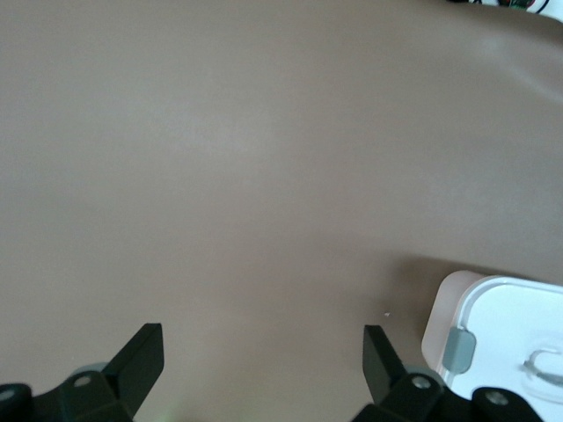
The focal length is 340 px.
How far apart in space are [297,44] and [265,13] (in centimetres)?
8.1

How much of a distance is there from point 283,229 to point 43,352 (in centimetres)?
55.8

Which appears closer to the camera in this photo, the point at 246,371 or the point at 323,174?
the point at 323,174

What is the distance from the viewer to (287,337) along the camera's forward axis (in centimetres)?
66.9

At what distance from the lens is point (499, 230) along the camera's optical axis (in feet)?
2.07

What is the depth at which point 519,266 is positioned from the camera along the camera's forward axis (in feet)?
2.09

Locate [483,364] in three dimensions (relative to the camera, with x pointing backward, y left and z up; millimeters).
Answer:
(-495, -292, -219)

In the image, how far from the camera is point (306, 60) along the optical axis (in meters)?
0.62

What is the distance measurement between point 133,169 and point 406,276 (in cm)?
56.2

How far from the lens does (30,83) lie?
2.120 ft

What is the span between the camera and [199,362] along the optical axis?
68.2cm

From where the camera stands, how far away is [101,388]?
0.10 m

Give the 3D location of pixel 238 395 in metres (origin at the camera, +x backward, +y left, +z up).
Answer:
(-0.684, 0.092, -0.365)

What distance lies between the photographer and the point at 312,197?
643mm

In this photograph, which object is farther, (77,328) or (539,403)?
(77,328)

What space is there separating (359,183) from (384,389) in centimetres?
54.4

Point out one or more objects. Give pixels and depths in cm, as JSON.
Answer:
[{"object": "box", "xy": [502, 338], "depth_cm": 49.1}]

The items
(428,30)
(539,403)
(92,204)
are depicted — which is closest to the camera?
(539,403)
